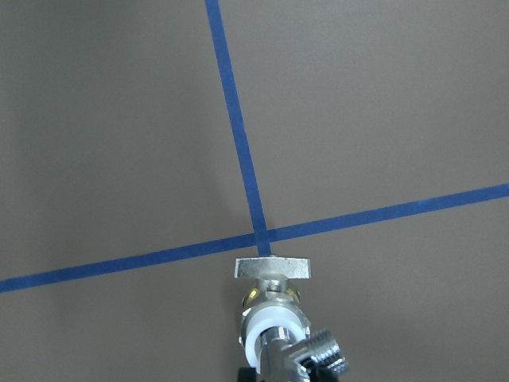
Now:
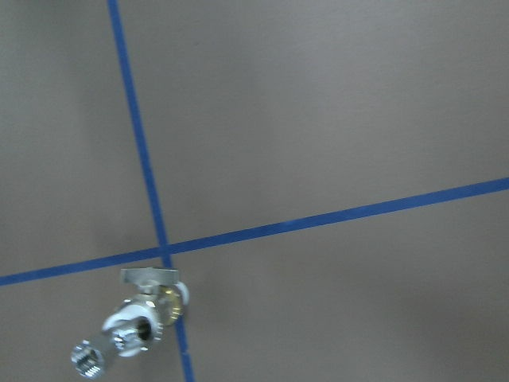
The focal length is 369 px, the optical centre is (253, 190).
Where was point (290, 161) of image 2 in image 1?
[425, 127]
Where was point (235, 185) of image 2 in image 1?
[356, 156]
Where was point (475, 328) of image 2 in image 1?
out of view
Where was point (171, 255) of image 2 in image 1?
[270, 244]
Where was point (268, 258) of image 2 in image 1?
[395, 245]
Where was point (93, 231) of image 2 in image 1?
[164, 214]
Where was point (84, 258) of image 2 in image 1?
[150, 249]
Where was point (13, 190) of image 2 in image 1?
[49, 159]
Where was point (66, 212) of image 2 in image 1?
[126, 188]
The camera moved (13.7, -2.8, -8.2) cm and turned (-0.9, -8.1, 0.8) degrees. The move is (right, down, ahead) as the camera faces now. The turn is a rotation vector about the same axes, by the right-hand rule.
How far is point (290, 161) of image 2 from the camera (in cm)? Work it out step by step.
Match in image 1: (425, 127)
Lens distortion: small
Corrected for the turn = (425, 127) rotated by (0.9, 8.1, -0.8) degrees = (493, 113)
Shift in x = 493 - 290 = 203 px
Pixels from centre = 493 - 253 = 240 px
Depth = (focal length * move right - pixels from centre * move ahead) / shift = (369 * 13.7 - 240 * (-8.2)) / 203 = (5055.3 - (-1968)) / 203 = 7023.3 / 203 = 34.6 cm
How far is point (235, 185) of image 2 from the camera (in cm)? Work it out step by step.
Match in image 1: (356, 156)
Lens distortion: small
Corrected for the turn = (356, 156) rotated by (0.9, 8.1, -0.8) degrees = (415, 146)
Shift in x = 415 - 235 = 180 px
Pixels from centre = 415 - 253 = 162 px
Depth = (focal length * move right - pixels from centre * move ahead) / shift = (369 * 13.7 - 162 * (-8.2)) / 180 = (5055.3 - (-1328.4)) / 180 = 6383.7 / 180 = 35.5 cm
